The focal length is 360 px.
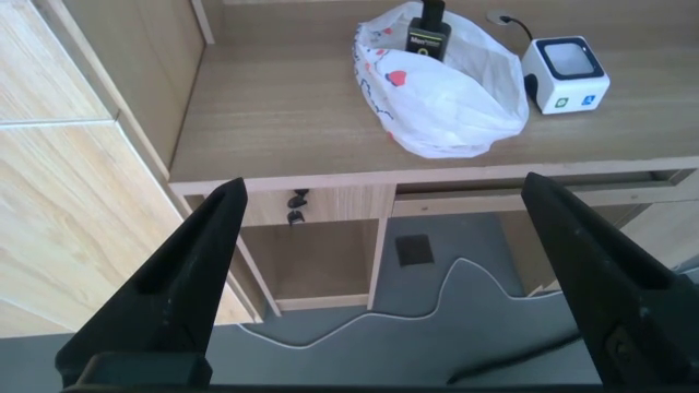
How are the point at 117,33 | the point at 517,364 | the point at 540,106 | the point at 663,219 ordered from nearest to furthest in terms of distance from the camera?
the point at 117,33 < the point at 540,106 < the point at 663,219 < the point at 517,364

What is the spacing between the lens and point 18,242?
55.4cm

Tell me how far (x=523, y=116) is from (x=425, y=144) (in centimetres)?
13.9

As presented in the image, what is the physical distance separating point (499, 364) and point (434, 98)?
2.714 ft

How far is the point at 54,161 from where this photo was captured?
42.2 centimetres

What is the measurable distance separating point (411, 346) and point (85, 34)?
0.95 m

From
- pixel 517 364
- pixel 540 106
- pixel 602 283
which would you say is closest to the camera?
pixel 602 283

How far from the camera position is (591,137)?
1.746 feet

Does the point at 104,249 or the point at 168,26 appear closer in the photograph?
the point at 168,26

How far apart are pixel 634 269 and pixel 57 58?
43.7cm

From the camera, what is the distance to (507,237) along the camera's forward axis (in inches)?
45.08

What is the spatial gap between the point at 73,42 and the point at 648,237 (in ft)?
3.31

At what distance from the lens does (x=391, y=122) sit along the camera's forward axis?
0.49m

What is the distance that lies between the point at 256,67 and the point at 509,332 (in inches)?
37.15

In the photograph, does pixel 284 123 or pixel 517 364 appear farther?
pixel 517 364

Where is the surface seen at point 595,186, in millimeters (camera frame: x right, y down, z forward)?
(412, -32, 593)

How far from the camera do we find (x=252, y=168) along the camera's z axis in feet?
1.57

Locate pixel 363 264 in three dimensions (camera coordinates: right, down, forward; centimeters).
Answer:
(4.0, 16.4, 98.9)

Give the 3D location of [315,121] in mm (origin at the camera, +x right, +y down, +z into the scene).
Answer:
(-50, -124, 531)

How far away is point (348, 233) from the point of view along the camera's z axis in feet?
3.42

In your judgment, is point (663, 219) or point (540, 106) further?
point (663, 219)

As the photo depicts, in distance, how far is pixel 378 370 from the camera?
37.55 inches

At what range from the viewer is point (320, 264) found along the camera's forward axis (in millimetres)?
988
